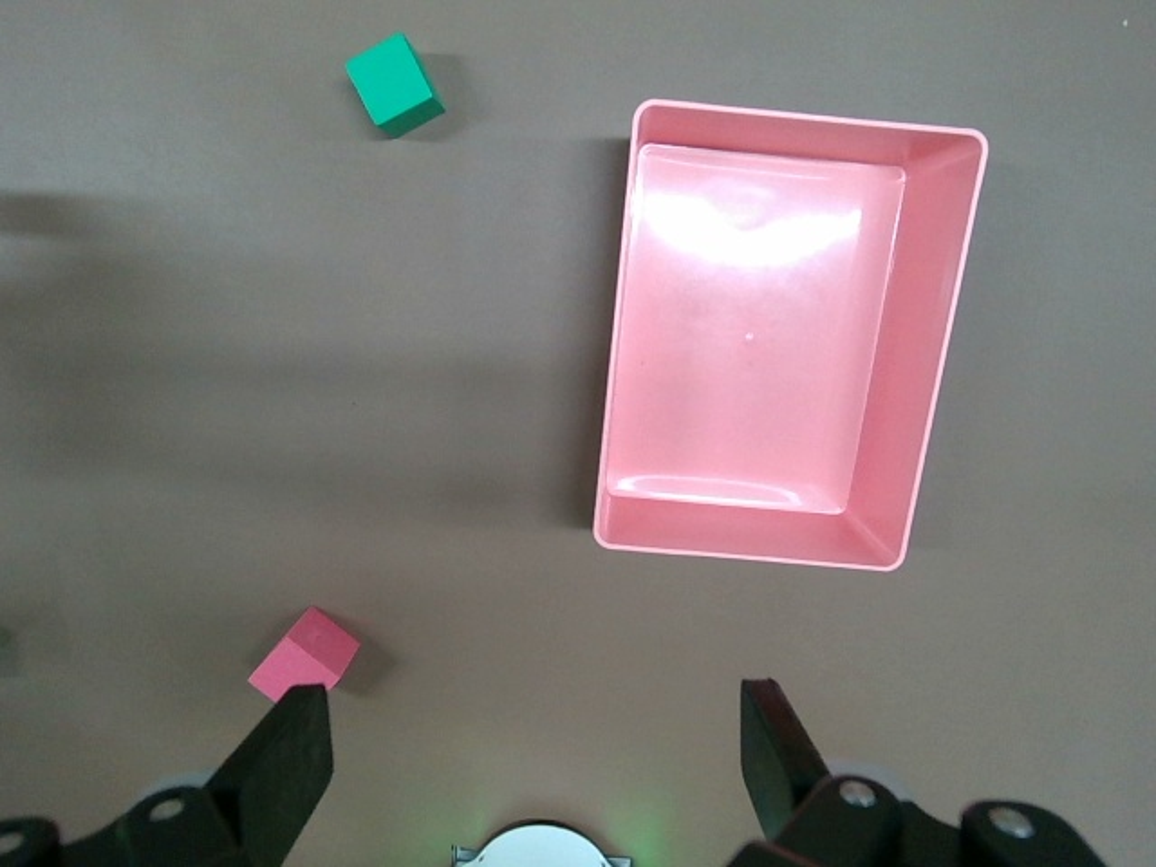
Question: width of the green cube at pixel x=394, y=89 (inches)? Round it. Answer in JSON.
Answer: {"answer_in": 2}

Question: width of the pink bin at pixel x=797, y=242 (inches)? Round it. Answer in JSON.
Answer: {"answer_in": 10}

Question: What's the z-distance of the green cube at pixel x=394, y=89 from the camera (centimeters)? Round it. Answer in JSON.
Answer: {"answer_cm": 51}

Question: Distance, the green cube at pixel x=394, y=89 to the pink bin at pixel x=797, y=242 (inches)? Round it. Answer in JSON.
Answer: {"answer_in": 13}

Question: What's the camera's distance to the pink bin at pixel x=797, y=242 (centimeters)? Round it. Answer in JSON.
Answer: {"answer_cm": 58}

